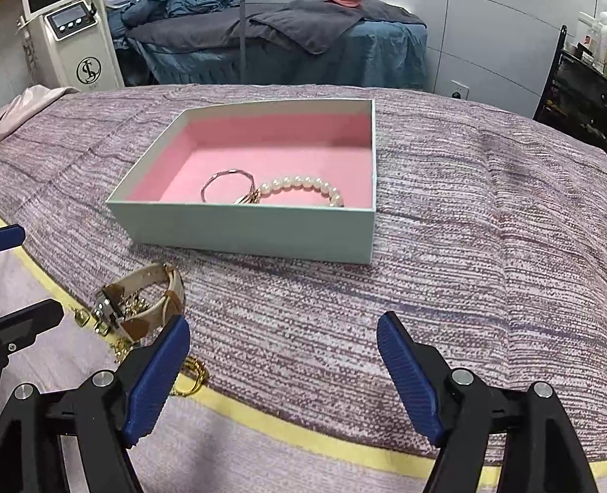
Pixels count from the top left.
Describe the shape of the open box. Rectangular with low sides
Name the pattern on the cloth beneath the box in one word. Streaked
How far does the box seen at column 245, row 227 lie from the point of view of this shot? 0.190m
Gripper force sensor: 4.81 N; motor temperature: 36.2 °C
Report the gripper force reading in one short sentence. The gripper force sensor reads 4.81 N.
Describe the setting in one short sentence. It is an indoor room with a cloth-covered surface in front and a bed-like surface draped in blue and grey fabric behind.
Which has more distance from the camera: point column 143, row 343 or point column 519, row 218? Point column 519, row 218
